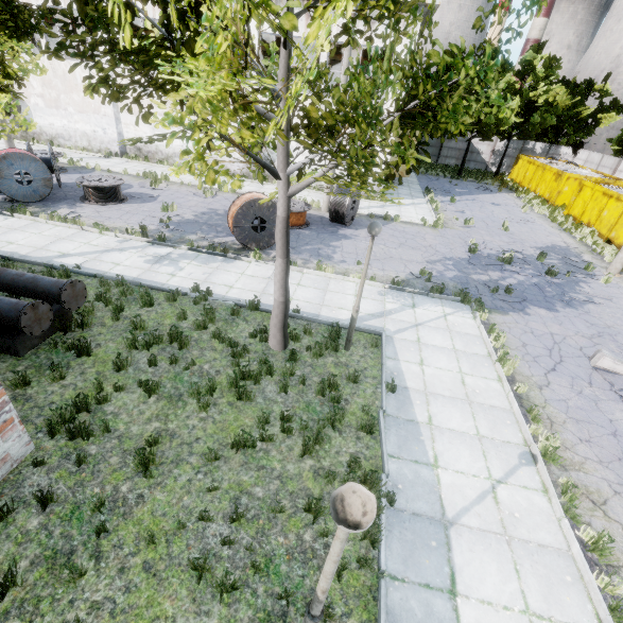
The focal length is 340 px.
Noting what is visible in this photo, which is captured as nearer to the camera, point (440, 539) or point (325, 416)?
point (440, 539)

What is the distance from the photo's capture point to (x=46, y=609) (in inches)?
159

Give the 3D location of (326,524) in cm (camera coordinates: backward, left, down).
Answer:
(-500, -22, 318)

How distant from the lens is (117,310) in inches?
359

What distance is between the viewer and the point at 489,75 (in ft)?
15.5

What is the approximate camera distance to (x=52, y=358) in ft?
24.6

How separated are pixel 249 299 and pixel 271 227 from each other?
4654 mm

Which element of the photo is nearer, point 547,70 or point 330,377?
point 330,377

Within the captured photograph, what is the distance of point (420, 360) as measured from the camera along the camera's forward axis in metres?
9.06

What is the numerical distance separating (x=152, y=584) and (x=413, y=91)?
7876 mm

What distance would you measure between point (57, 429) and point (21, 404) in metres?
1.21

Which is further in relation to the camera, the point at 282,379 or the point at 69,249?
the point at 69,249

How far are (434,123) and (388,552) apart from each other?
21.5 feet

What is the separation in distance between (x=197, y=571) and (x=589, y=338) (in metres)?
12.8

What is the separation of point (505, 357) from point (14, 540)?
10.5 meters

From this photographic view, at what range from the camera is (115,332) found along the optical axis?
848cm

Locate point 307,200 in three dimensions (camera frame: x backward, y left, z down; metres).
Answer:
(-21.10, 0.27, -6.86)

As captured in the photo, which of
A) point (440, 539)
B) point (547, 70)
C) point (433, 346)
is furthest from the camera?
point (547, 70)

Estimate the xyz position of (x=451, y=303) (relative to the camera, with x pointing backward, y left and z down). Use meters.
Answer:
(-12.01, -4.92, -0.29)

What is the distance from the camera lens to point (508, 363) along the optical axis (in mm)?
9127

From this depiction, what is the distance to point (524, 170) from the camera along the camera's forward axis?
112 feet

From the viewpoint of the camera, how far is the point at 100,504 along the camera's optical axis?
502cm

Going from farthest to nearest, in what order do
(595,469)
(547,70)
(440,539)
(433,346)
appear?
1. (547,70)
2. (433,346)
3. (595,469)
4. (440,539)
